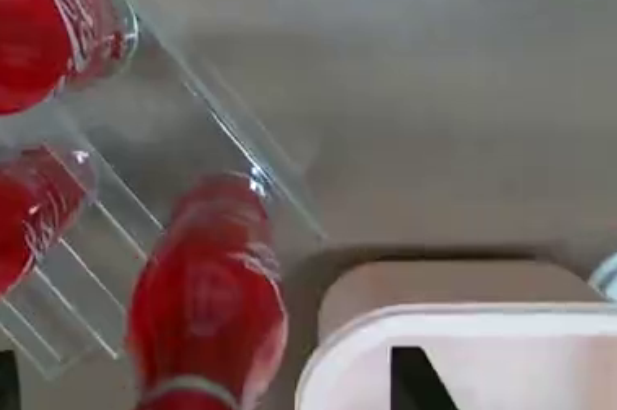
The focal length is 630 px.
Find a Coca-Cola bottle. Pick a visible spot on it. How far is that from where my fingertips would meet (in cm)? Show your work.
Where the fingertips would meet: pixel (210, 352), depth ≈ 15.6 cm
Coca-Cola bottle: pixel (202, 342), depth ≈ 15.8 cm
Forward = object depth − fingertip depth = 15.8 − 15.6 = 0.2 cm
Right of the fingertips ≈ -0.2 cm
Down from the fingertips ≈ -0.2 cm
Total distance = √(forward² + right² + down²) = √(0.2² + (-0.2)² + (-0.2)²) = 0.3 cm
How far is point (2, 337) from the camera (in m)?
0.484
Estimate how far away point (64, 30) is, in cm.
18.8
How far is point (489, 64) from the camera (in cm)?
43.5
